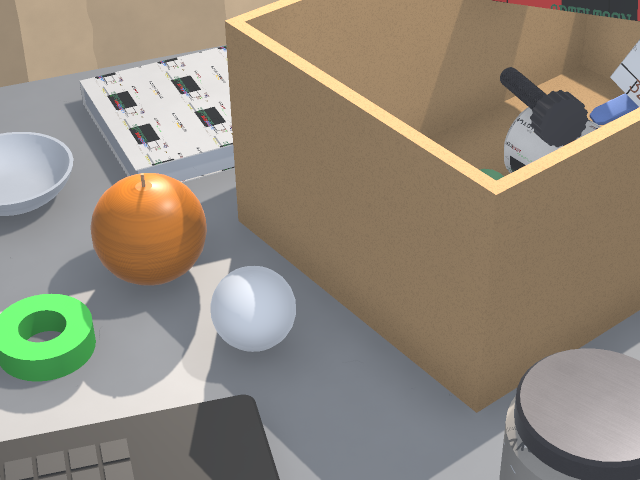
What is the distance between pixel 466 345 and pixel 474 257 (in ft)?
0.23

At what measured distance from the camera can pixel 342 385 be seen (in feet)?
2.66

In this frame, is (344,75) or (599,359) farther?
(344,75)

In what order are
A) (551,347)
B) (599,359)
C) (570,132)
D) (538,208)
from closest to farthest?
(599,359) < (538,208) < (551,347) < (570,132)

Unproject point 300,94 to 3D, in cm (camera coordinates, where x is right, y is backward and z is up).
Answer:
(-1.3, -80.7, 9.4)

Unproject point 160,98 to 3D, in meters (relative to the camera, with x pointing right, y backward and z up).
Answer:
(-0.134, -1.048, 0.119)

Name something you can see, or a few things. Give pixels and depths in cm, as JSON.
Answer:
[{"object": "ball", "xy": [253, 308], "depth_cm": 80.0}]

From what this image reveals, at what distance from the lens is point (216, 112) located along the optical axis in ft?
3.38

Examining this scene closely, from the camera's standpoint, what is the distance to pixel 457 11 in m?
0.98

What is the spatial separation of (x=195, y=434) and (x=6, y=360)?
0.474ft

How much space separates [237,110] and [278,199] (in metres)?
0.07

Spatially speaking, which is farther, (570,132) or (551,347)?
(570,132)

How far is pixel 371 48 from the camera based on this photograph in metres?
0.94

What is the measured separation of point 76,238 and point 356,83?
24.1 centimetres

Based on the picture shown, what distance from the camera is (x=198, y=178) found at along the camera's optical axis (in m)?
1.00

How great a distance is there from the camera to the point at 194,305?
87.5cm

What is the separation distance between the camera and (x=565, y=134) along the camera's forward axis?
904 millimetres

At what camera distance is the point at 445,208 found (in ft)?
2.39
